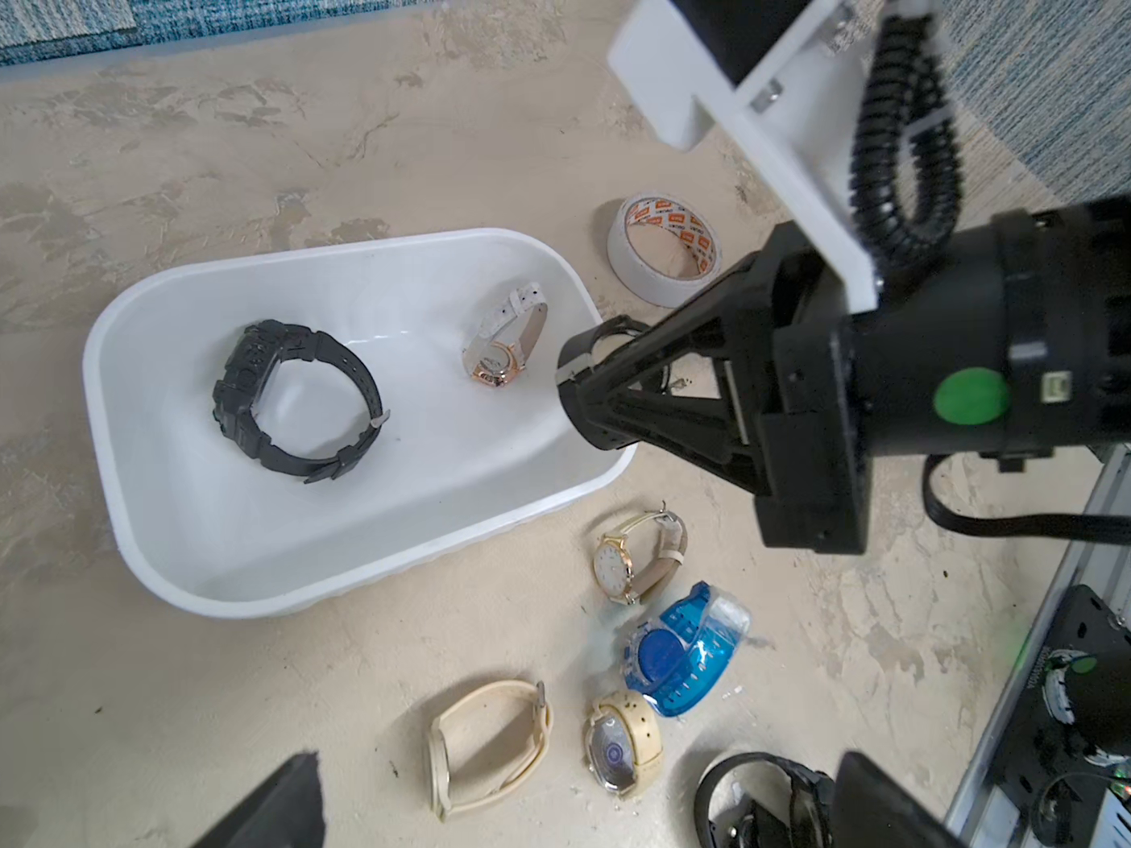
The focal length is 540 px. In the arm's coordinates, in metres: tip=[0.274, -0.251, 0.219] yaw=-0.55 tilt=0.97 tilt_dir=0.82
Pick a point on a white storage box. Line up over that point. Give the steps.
White storage box: pixel (244, 541)
Going straight down, the gripper lands at: (466, 766)
Gap right in the image ≈ -0.120 m
Gap up in the image ≈ 0.094 m
Image right, in the arm's axes = (cos(yaw), sin(yaw)) = (cos(-0.55), sin(-0.55)) = (0.853, -0.523)
Image up, in the arm's axes = (-sin(yaw), cos(yaw)) = (0.523, 0.853)
Move = gap right × image right + gap up × image up = -0.120 × (0.853, -0.523) + 0.094 × (0.523, 0.853) = (-0.053, 0.143) m
New position = tip + move = (0.274, -0.251) + (-0.053, 0.143) = (0.221, -0.108) m
Distance to move = √((-0.053)² + 0.143²) = 0.153 m
Lined up before the move (within 0.02 m)? 0.153 ≥ 0.02, so no
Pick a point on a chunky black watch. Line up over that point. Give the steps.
Chunky black watch: pixel (271, 344)
Going straight down, the gripper lands at: (466, 766)
Gap right in the image ≈ -0.118 m
Gap up in the image ≈ 0.175 m
Image right, in the arm's axes = (cos(yaw), sin(yaw)) = (cos(-0.55), sin(-0.55)) = (0.853, -0.523)
Image up, in the arm's axes = (-sin(yaw), cos(yaw)) = (0.523, 0.853)
Move = gap right × image right + gap up × image up = -0.118 × (0.853, -0.523) + 0.175 × (0.523, 0.853) = (-0.009, 0.211) m
New position = tip + move = (0.274, -0.251) + (-0.009, 0.211) = (0.265, -0.040) m
Distance to move = √((-0.009)² + 0.211²) = 0.211 m
Lined up before the move (within 0.02 m)? 0.211 ≥ 0.02, so no
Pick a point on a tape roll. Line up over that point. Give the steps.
Tape roll: pixel (663, 290)
Going straight down, the gripper lands at: (466, 766)
Gap right in the image ≈ 0.117 m
Gap up in the image ≈ 0.301 m
Image right, in the arm's axes = (cos(yaw), sin(yaw)) = (cos(-0.55), sin(-0.55)) = (0.853, -0.523)
Image up, in the arm's axes = (-sin(yaw), cos(yaw)) = (0.523, 0.853)
Move = gap right × image right + gap up × image up = 0.117 × (0.853, -0.523) + 0.301 × (0.523, 0.853) = (0.257, 0.196) m
New position = tip + move = (0.274, -0.251) + (0.257, 0.196) = (0.531, -0.055) m
Distance to move = √(0.257² + 0.196²) = 0.323 m
Lined up before the move (within 0.02 m)? 0.323 ≥ 0.02, so no
